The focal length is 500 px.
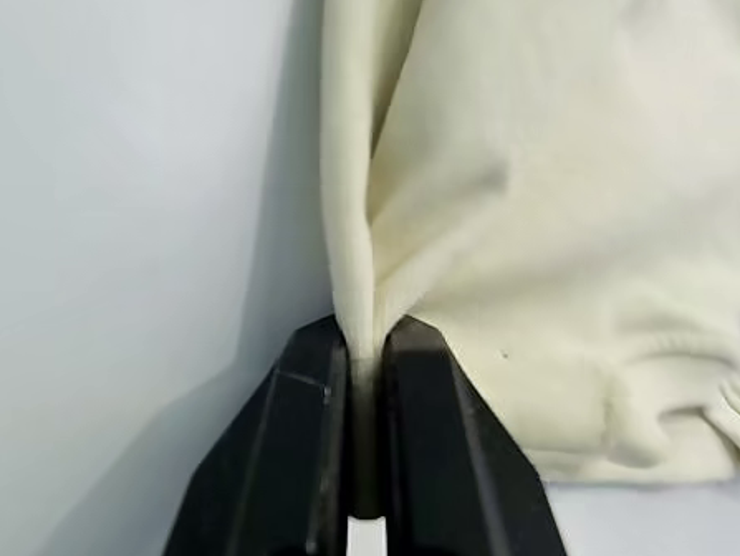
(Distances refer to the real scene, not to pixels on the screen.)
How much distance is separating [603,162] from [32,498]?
133mm

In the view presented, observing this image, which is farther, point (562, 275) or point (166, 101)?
point (562, 275)

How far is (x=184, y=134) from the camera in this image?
8.1 cm

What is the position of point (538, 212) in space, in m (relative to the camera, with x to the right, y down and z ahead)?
(0.038, -0.015, 0.113)

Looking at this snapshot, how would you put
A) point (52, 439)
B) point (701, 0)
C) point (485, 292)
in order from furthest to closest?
point (701, 0), point (485, 292), point (52, 439)

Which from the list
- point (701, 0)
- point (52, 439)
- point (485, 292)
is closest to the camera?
point (52, 439)

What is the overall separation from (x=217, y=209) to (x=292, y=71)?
2.8 cm

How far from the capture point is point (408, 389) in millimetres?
69

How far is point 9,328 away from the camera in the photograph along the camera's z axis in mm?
69

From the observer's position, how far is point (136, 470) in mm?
76

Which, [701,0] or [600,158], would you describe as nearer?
[600,158]

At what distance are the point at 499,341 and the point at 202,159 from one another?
2.72 inches

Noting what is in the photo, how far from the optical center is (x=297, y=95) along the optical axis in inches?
3.50

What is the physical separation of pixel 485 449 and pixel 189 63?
0.073 meters

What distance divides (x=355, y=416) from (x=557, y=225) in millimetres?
70

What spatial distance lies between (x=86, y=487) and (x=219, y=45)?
0.234ft

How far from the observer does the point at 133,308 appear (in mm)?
77

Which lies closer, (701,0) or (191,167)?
(191,167)

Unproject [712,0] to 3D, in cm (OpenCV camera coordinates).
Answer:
(12.9, -10.4, 19.1)

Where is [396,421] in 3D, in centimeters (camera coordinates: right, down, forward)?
(0.3, 1.9, 6.5)

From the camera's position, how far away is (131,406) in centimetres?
7.6

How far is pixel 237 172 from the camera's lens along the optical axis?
8.5 cm

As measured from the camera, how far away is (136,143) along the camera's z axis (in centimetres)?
7.7
